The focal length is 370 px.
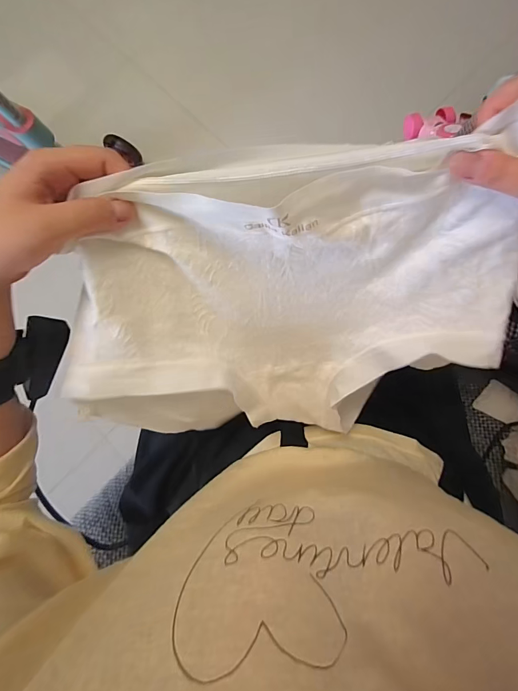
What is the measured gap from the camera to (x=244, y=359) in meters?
0.319

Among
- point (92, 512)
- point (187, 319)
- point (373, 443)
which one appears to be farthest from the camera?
point (92, 512)

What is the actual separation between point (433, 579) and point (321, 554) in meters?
0.067

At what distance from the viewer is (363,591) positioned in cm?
23.4

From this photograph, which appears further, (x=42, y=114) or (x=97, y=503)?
(x=42, y=114)

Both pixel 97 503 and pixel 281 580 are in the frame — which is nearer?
pixel 281 580

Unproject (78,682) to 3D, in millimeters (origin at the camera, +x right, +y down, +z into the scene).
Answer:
(-85, 157, 196)

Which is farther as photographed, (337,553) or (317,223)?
(337,553)

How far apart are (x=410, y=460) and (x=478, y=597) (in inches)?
7.47

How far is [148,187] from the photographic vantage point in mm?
232

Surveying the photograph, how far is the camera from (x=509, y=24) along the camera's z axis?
1002 mm

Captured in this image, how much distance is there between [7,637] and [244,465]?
7.66 inches

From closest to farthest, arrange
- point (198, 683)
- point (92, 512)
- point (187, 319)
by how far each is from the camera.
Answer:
1. point (198, 683)
2. point (187, 319)
3. point (92, 512)

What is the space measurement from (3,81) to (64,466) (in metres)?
1.702

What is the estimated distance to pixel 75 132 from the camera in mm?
1895

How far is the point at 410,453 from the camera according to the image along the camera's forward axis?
402 millimetres

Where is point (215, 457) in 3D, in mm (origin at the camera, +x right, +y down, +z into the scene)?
(-49, 126, 447)

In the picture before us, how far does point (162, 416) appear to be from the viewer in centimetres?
35.3

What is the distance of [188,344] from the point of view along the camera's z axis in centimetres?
29.4

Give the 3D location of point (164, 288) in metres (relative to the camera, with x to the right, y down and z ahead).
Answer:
(-0.072, -0.046, 0.279)

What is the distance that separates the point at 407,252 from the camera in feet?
0.867

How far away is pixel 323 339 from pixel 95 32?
7.625 feet

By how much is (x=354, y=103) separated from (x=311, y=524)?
2.346 meters
